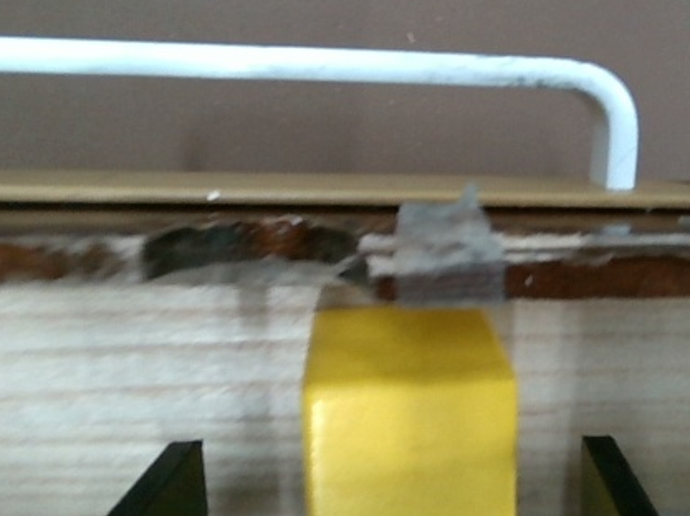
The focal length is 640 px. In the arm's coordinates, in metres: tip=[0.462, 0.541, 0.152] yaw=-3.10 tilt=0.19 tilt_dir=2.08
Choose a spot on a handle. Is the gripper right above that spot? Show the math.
Handle: pixel (267, 63)
Going straight down, the gripper lands at: (393, 448)
Offset right in the image ≈ -0.024 m
Offset up in the image ≈ 0.096 m
Image right, in the arm's axes = (cos(yaw), sin(yaw)) = (cos(-3.10), sin(-3.10)) = (-0.999, -0.042)
Image up, in the arm's axes = (-sin(yaw), cos(yaw)) = (0.042, -0.999)
Move = offset right × image right + offset up × image up = -0.024 × (-0.999, -0.042) + 0.096 × (0.042, -0.999) = (0.028, -0.095) m
Goal = tip + move = (0.462, 0.541) + (0.028, -0.095) = (0.490, 0.446) m
Distance to move = √(0.028² + (-0.095)²) = 0.099 m
Lined up (within 0.02 m)? 0.099 ≥ 0.02, so no
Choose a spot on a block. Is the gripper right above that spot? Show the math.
Block: pixel (407, 439)
Going straight down, the gripper lands at: (393, 448)
Offset right in the image ≈ 0.003 m
Offset up in the image ≈ 0.020 m
Image right, in the arm's axes = (cos(yaw), sin(yaw)) = (cos(-3.10), sin(-3.10)) = (-0.999, -0.042)
Image up, in the arm's axes = (-sin(yaw), cos(yaw)) = (0.042, -0.999)
Move = offset right × image right + offset up × image up = 0.003 × (-0.999, -0.042) + 0.020 × (0.042, -0.999) = (-0.002, -0.020) m
Goal = tip + move = (0.462, 0.541) + (-0.002, -0.020) = (0.460, 0.521) m
Distance to move = √((-0.002)² + (-0.020)²) = 0.02010 m
Lined up (within 0.02 m)? 0.02010 ≥ 0.02, so no
